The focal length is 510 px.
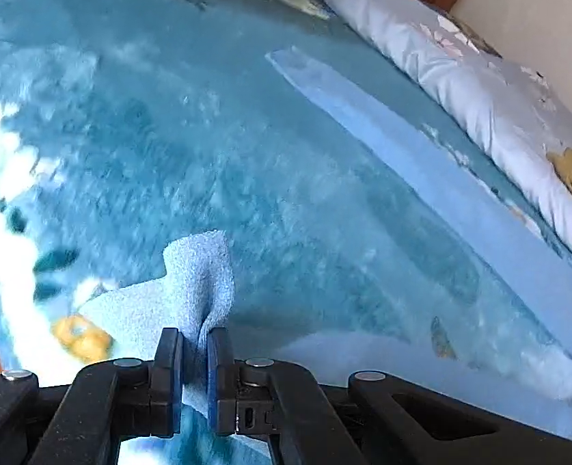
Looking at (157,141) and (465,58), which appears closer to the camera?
(157,141)

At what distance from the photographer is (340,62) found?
2.082 ft

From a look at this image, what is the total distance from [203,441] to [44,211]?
0.435 feet

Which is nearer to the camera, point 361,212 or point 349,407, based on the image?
point 349,407

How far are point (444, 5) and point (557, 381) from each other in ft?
5.60

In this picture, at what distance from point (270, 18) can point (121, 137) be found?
41.3cm

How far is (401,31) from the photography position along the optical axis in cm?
75.4

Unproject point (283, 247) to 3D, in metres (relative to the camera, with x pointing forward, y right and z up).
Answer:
(0.294, -0.001, -0.008)

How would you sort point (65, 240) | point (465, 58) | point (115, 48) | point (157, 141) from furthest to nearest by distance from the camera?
point (465, 58) → point (115, 48) → point (157, 141) → point (65, 240)

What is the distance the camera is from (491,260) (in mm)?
442

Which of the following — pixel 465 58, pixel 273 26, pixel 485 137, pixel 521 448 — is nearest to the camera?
pixel 521 448

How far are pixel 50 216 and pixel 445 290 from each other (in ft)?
0.88

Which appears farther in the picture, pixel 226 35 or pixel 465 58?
pixel 465 58

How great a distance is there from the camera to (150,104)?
328 mm

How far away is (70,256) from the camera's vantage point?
0.22 m

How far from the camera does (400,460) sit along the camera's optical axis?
0.07 meters

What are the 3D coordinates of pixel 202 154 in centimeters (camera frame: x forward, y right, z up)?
(31.8, -5.2, 4.9)

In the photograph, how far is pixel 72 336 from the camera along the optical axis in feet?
0.64

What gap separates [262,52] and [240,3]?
5.94 inches

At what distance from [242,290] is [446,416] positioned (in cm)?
17.4

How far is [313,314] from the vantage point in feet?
0.88

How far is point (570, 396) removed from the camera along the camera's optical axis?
0.35m

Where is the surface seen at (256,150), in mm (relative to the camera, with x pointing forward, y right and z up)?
(355, -20, 57)
